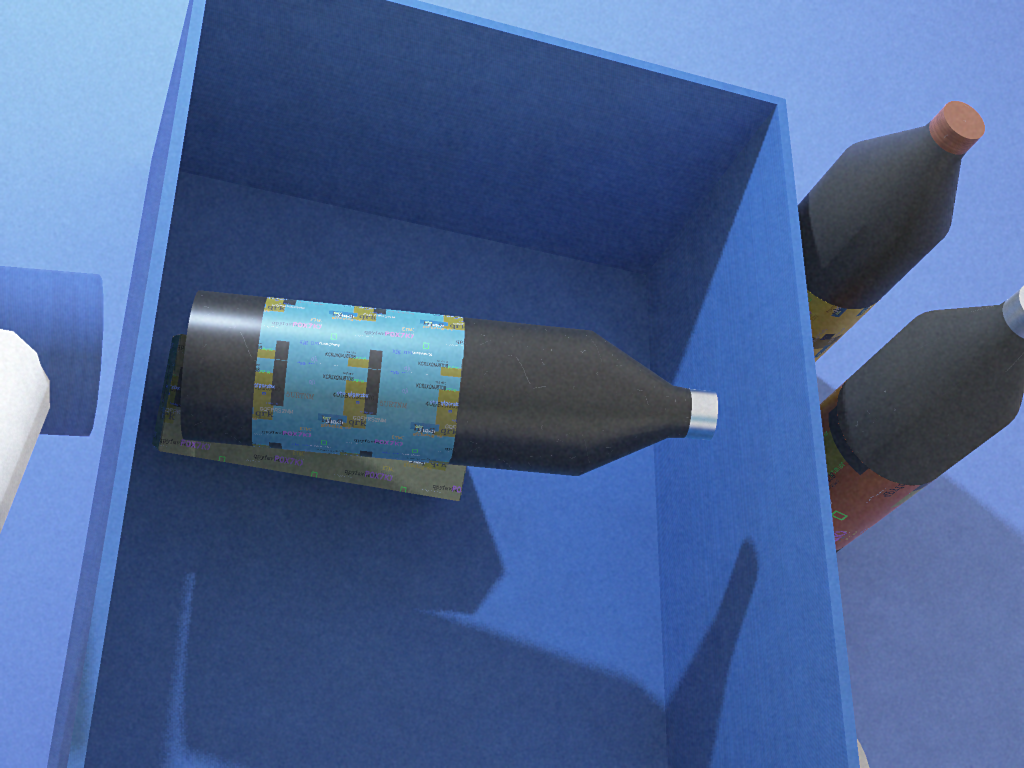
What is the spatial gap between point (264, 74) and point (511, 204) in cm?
21.6

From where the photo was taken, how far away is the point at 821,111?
4.460 ft

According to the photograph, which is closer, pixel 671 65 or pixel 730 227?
pixel 730 227

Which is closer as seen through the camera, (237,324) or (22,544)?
(237,324)

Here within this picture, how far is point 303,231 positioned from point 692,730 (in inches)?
17.80

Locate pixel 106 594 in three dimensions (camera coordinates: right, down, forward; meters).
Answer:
(-0.188, 0.097, 0.684)

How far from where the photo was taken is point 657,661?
3.340 feet

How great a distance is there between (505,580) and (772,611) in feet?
0.662

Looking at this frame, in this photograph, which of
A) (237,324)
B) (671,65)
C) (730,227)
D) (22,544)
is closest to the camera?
(237,324)

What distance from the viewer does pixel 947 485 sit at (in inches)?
46.91

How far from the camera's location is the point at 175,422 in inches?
35.61

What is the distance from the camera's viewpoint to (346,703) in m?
0.927

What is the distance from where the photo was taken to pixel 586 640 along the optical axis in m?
1.007

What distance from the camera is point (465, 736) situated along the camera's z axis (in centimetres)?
94.3

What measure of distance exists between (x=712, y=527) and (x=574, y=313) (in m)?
0.233

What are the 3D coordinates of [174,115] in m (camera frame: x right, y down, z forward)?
(-0.190, -0.151, 0.830)

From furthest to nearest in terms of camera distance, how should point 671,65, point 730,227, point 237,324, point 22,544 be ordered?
point 671,65, point 730,227, point 22,544, point 237,324

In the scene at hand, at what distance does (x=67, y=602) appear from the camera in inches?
35.43

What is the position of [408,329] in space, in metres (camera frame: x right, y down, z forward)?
(-0.059, -0.031, 0.847)

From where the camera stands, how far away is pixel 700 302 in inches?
42.19

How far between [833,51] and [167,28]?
0.632m

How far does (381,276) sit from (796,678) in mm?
438

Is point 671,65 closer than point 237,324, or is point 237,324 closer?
point 237,324
